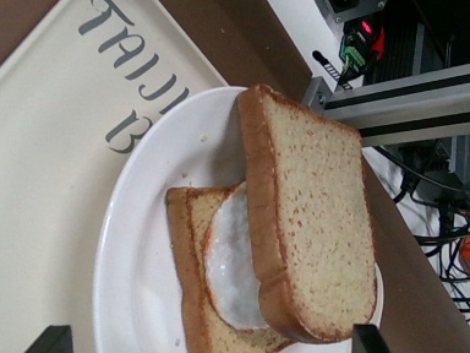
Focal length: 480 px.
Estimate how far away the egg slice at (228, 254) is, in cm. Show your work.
Physical size ≈ 7.1 cm
Edges: (221, 205), (241, 328)
Apparent size = √((241 − 221)² + (328 − 205)²) = 125 px
Distance = focal length × physical size / apparent size = 480 × 7.1 / 125 = 27.3 cm
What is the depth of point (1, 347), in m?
0.198
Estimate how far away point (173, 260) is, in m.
0.273
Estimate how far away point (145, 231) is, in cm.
25.9
